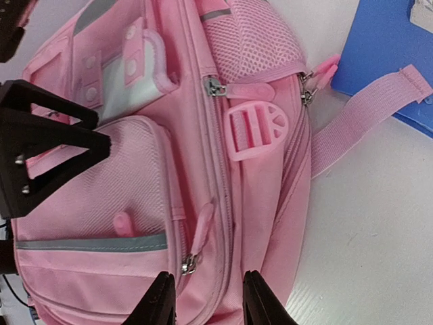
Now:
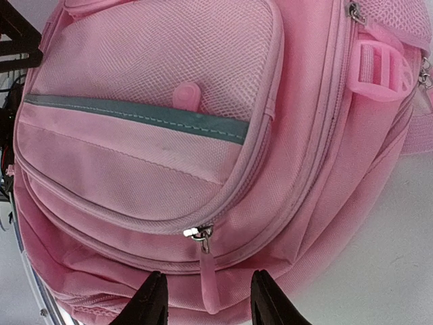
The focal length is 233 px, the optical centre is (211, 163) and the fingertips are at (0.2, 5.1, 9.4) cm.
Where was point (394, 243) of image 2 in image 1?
[343, 227]
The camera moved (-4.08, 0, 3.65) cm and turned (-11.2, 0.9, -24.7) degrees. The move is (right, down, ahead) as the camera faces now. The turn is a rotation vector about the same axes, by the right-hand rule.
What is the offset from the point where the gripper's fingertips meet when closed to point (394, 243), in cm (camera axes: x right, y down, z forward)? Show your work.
Same point in image 1: (343, 227)
Lens distortion: too large to triangulate
Depth by eye ≈ 10.9 cm
Right of the camera ≈ 11.4 cm
Down from the camera ≈ 5.0 cm
From the fingertips = (right, down, depth) − fingertips = (11.4, 5.0, 10.9) − (0.2, 5.1, 9.4) = (11.2, -0.1, 1.5) cm
If I closed now, would that point be between the fingertips? no
